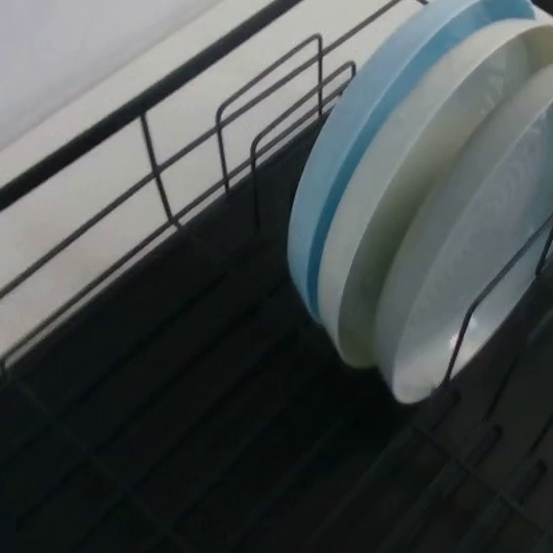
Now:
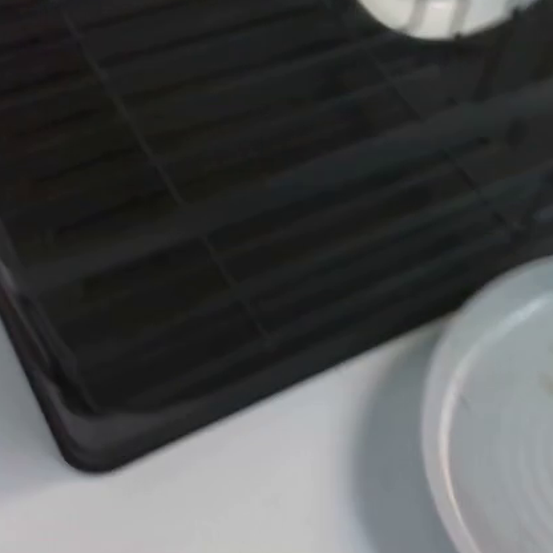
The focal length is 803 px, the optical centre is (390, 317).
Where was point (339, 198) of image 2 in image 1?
[415, 534]
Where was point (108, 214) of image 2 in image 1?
out of view
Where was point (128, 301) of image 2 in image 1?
out of view
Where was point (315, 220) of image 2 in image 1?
out of view
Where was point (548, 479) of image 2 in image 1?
out of view
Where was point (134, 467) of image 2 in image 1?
out of view
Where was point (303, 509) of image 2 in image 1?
out of view
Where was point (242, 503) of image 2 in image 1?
out of view
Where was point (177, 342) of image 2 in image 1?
out of view
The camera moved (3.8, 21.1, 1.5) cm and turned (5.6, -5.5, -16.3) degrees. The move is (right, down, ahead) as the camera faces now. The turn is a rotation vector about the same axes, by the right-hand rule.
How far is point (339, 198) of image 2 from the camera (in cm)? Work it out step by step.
Same point in image 1: (415, 534)
Lens distortion: small
Corrected for the turn = (415, 534) rotated by (-5.6, 5.5, 16.3) degrees = (418, 630)
Parallax in y = 630 - 198 = 432 px
Pixels from centre = 630 - 317 = 313 px
Depth = (focal length × move down - pixels from centre × move ahead) / parallax = (803 × 21.1 - 313 × 1.5) / 432 = (16943.3 - 469.5) / 432 = 16473.8 / 432 = 38.1 cm
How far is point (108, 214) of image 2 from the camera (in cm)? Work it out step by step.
Same point in image 1: out of view, so can't triangulate
Depth ≈ 36.8 cm
